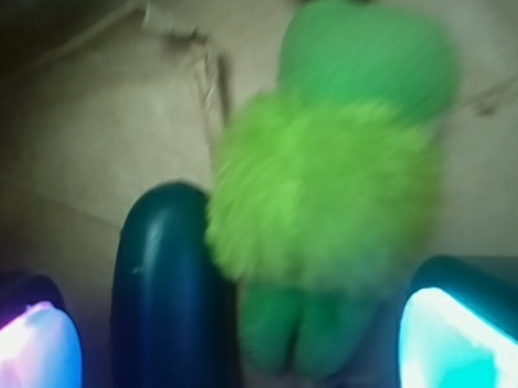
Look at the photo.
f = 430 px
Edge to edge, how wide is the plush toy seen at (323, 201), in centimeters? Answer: 4.1
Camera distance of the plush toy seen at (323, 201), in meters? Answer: 0.072
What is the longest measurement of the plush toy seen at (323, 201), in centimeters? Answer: 7.6
